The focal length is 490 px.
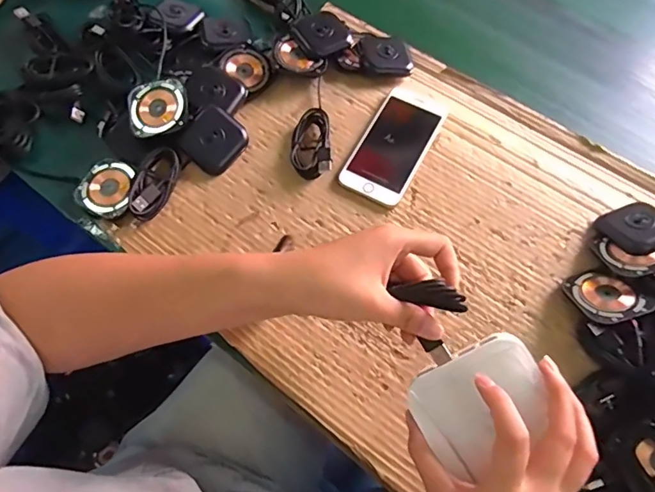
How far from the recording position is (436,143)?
501mm

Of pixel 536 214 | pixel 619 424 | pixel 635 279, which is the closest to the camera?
pixel 619 424

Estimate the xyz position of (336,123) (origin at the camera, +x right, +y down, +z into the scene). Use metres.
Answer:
(0.009, -0.129, 0.511)

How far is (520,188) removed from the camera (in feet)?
1.586

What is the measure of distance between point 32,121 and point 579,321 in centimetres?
56.5

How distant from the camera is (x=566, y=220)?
46.7cm

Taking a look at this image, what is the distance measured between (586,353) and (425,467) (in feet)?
0.616

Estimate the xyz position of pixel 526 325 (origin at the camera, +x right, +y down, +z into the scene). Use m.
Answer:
(0.176, 0.070, 0.429)

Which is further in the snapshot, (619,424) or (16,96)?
(16,96)

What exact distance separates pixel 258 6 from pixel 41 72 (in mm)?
259

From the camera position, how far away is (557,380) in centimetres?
31.2

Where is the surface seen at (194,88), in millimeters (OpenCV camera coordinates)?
(-137, -162, 497)

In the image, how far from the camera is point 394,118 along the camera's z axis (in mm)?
509

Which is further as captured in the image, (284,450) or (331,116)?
(284,450)

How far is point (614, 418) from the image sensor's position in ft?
1.251

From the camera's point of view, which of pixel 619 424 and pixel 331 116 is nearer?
pixel 619 424

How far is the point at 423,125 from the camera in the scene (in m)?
0.502

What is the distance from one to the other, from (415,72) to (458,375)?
13.77 inches

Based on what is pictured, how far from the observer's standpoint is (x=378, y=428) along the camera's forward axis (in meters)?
0.399

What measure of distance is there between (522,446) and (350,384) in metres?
0.162

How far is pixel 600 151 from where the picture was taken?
0.510 m

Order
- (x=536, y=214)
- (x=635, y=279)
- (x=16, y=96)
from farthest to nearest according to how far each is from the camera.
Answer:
1. (x=16, y=96)
2. (x=536, y=214)
3. (x=635, y=279)

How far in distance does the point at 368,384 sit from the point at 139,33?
0.439 meters
